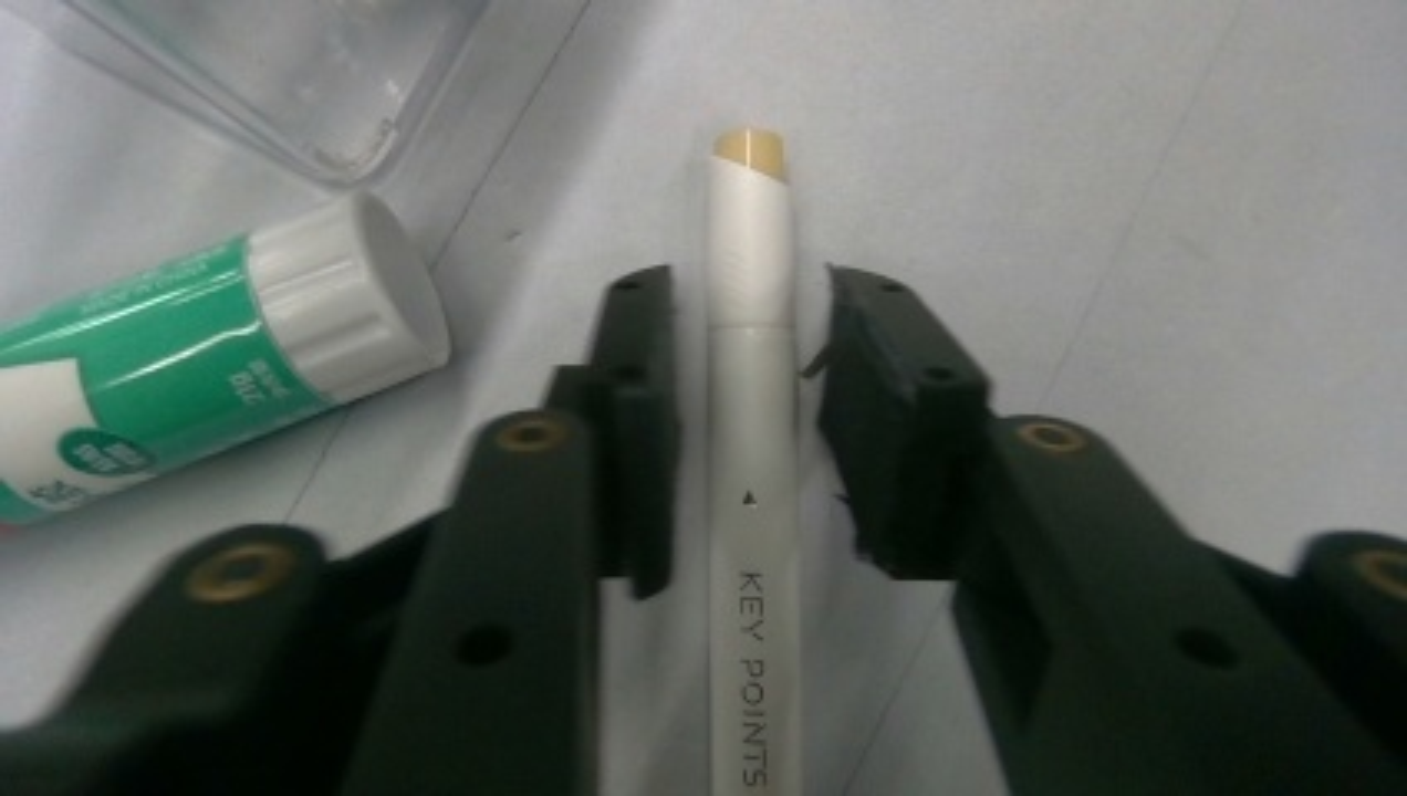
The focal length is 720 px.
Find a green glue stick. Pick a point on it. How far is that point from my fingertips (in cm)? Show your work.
Where the fingertips would meet: at (735, 367), depth ≈ 10.8 cm
Green glue stick: at (200, 376), depth ≈ 8.6 cm
Forward = object depth − fingertip depth = 8.6 − 10.8 = -2.2 cm
Right of the fingertips ≈ -6.5 cm
Down from the fingertips ≈ 0.2 cm
Total distance = √(forward² + right² + down²) = √((-2.2)² + (-6.5)² + 0.2²) = 6.9 cm
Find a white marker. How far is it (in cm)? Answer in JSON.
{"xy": [751, 499], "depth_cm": 9.8}
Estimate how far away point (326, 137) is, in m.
0.11
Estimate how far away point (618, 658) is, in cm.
10.6
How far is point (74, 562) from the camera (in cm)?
10.6
